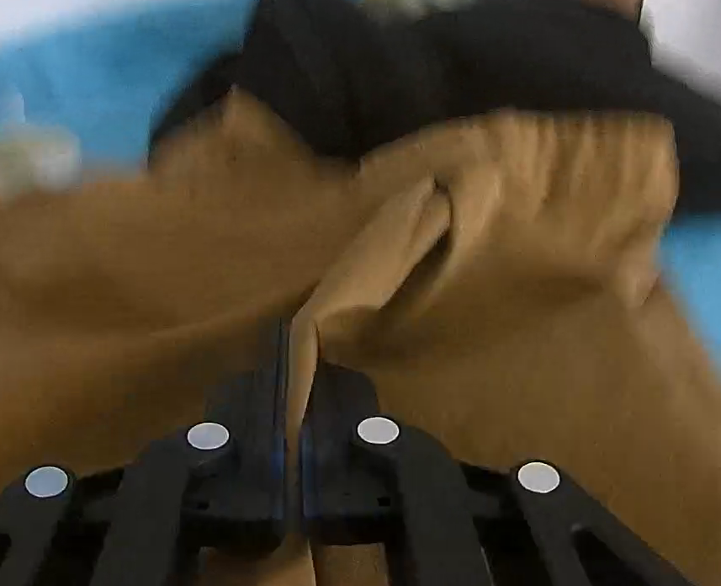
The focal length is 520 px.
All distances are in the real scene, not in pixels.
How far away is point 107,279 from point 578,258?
17.6 centimetres

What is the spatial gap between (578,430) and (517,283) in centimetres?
5.7

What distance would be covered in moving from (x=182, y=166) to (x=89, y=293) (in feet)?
0.26

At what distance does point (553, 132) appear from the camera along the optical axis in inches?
7.77

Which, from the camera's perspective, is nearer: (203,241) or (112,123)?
(203,241)

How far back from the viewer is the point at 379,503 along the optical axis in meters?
0.08

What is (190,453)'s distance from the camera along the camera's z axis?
0.08 metres

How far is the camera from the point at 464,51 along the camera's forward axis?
0.22m

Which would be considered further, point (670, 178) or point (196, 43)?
point (196, 43)

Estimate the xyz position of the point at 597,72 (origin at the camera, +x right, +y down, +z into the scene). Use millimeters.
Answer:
(114, -96, 211)

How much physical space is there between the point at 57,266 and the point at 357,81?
0.15m

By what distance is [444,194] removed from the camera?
18.6 cm

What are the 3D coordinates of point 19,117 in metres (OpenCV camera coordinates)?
(-0.307, -0.151, 0.382)

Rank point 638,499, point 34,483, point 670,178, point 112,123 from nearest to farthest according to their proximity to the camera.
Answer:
point 34,483, point 638,499, point 670,178, point 112,123

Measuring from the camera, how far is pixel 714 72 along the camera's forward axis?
0.39m

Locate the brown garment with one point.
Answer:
[82, 331]

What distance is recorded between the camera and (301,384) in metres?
0.10

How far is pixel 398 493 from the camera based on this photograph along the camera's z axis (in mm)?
73
